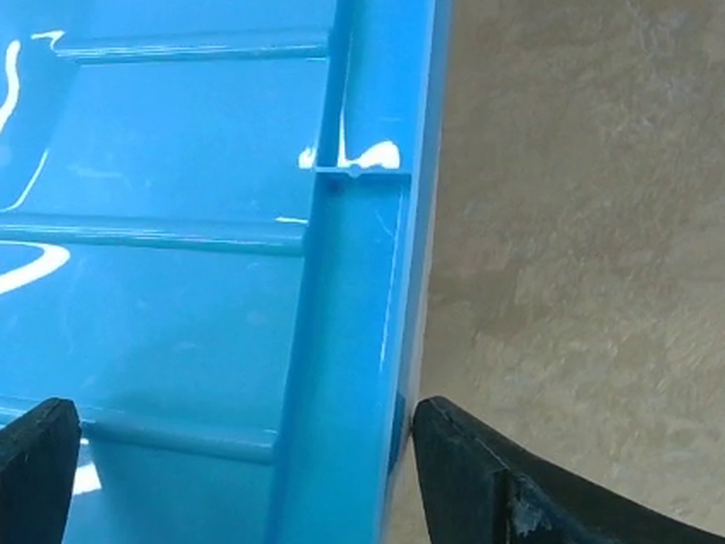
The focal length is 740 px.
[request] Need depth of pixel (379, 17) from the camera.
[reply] ~156 mm
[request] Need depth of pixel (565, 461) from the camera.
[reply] ~309 mm
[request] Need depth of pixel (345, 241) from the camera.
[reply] ~149 mm
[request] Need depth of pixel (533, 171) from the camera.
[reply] ~333 mm
